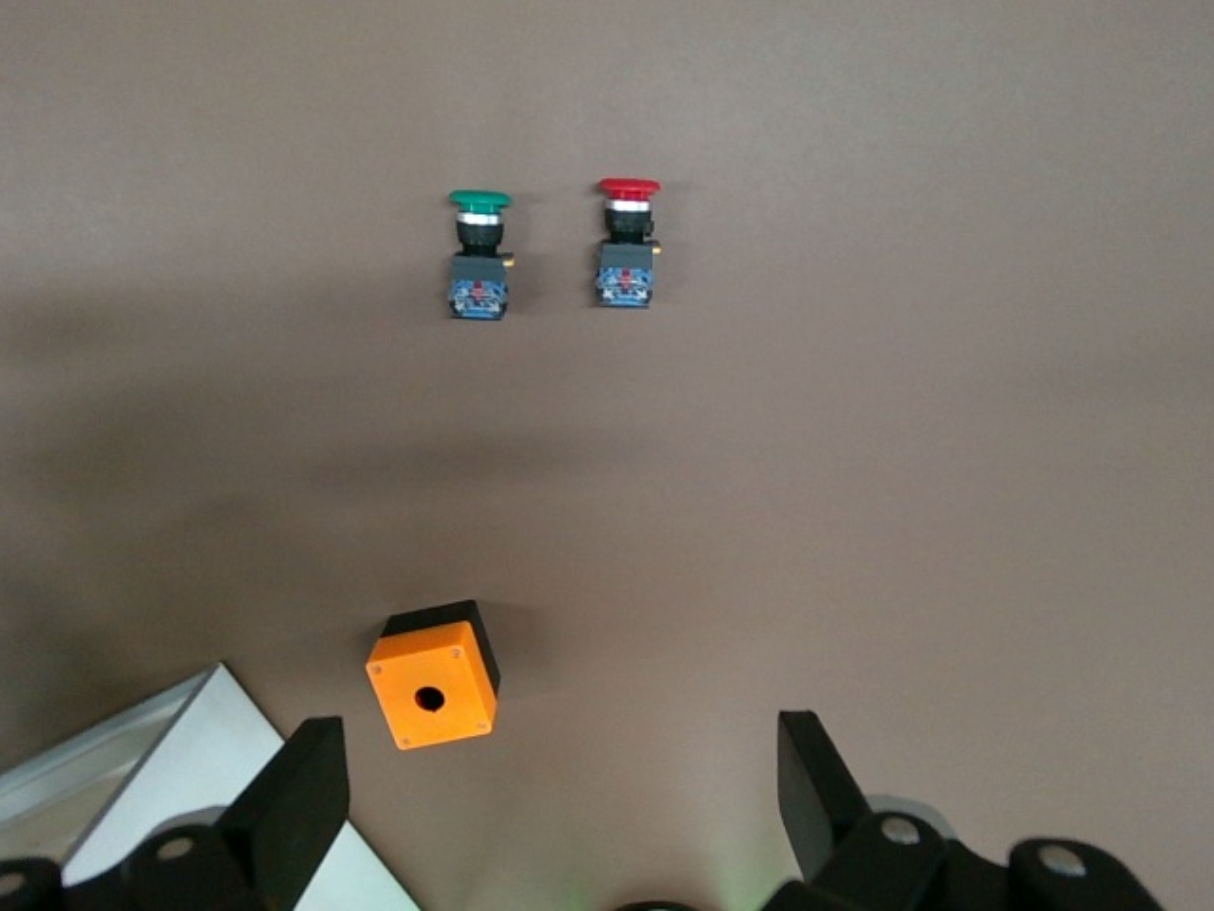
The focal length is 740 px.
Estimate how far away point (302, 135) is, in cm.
45.7
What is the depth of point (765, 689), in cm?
60.4
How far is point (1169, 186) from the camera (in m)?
0.478
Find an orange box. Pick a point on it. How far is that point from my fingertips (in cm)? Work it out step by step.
Where the fingertips would meet: pixel (563, 725), depth ≈ 16.4 cm
Orange box: pixel (431, 669), depth ≈ 51.7 cm
Forward = object depth - fingertip depth = 51.7 - 16.4 = 35.3 cm
Right of the fingertips ≈ -11.6 cm
Down from the fingertips ≈ 8.9 cm
Total distance = √(forward² + right² + down²) = √(35.3² + (-11.6)² + 8.9²) = 38.2 cm
